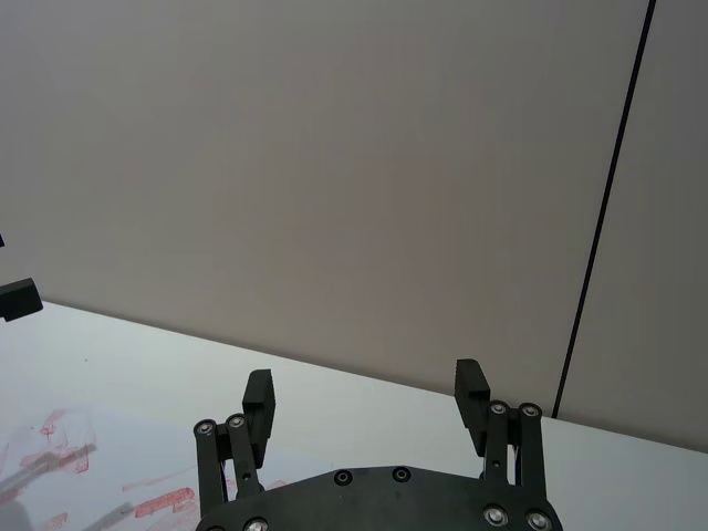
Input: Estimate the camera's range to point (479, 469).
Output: The camera sees point (479, 469) at a depth of 38.0 cm.
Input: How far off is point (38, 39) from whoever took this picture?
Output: Point (38, 39) has a depth from the camera of 50.1 cm.
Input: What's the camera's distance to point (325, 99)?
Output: The image puts point (325, 99) at a depth of 43.4 cm.
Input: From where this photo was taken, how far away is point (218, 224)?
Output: The range from the camera to point (218, 224) is 50.9 cm.
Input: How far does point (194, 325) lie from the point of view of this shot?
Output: The range from the camera to point (194, 325) is 56.1 cm.
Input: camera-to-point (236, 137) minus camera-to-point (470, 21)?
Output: Along the optical axis, point (236, 137) is offset behind point (470, 21) by 9.4 cm.
